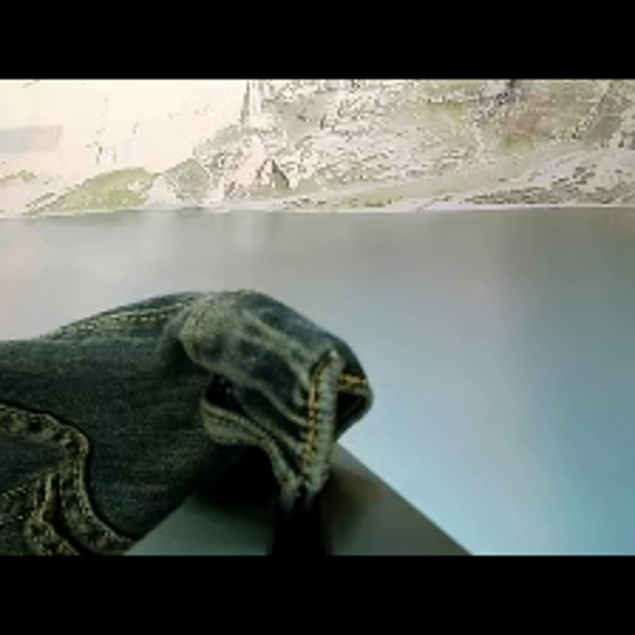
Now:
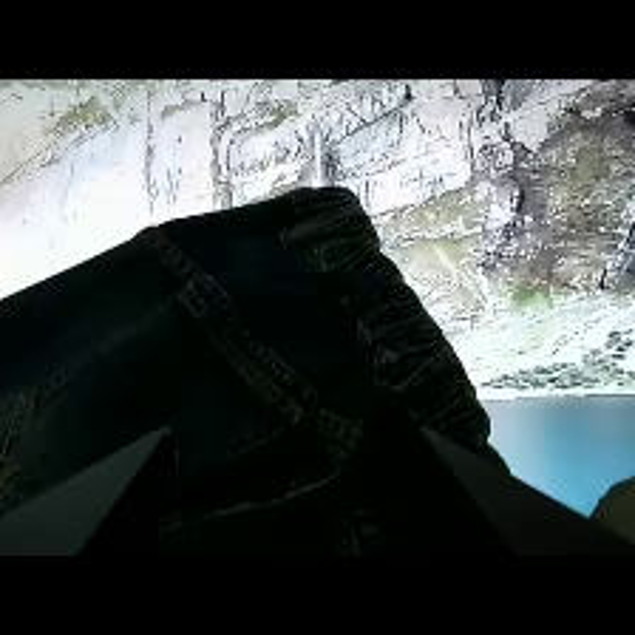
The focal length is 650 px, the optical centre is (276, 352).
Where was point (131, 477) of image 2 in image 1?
on the gripper
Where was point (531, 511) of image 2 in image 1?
on the gripper
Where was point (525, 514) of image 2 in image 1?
on the gripper
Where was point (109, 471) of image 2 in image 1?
on the gripper
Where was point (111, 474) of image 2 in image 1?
on the gripper
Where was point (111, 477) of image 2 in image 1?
on the gripper
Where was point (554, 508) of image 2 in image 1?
on the gripper
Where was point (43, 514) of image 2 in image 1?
on the gripper
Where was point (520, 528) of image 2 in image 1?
on the gripper
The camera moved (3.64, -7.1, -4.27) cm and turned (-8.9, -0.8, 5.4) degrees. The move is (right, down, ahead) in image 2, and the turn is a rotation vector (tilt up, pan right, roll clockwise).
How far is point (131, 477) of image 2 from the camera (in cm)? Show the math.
Match in image 1: it moves with the camera, so can't triangulate
Depth by eye ≈ 13.3 cm
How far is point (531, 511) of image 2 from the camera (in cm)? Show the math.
Match in image 1: it moves with the camera, so can't triangulate
Depth by eye ≈ 11.7 cm
